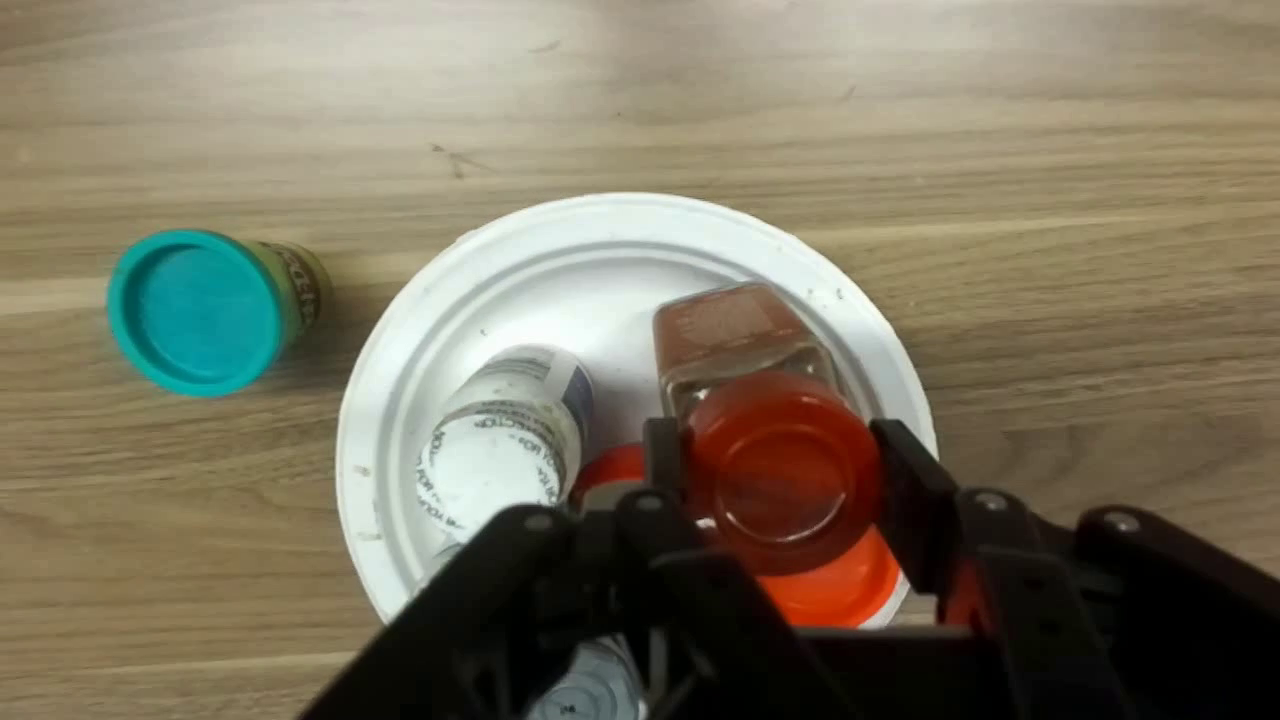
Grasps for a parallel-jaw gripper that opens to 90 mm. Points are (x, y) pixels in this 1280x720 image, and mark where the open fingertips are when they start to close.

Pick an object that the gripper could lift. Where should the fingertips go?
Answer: [[205, 195], [285, 399]]

